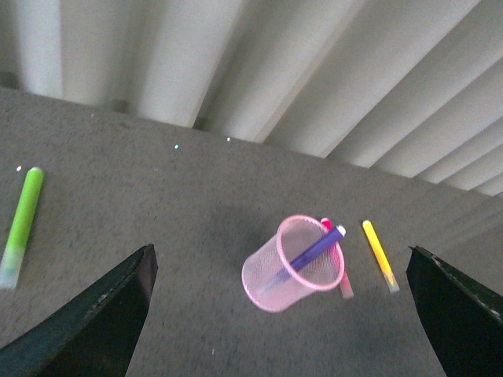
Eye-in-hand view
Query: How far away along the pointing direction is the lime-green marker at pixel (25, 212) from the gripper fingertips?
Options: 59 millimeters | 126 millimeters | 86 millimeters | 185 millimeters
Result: 185 millimeters
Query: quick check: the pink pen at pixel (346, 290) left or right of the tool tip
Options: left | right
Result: right
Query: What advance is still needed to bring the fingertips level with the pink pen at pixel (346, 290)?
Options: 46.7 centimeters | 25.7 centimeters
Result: 25.7 centimeters
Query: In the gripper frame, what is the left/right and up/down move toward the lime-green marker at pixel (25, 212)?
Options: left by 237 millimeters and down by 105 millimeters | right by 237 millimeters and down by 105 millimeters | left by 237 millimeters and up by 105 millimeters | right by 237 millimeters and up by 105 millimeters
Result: left by 237 millimeters and down by 105 millimeters
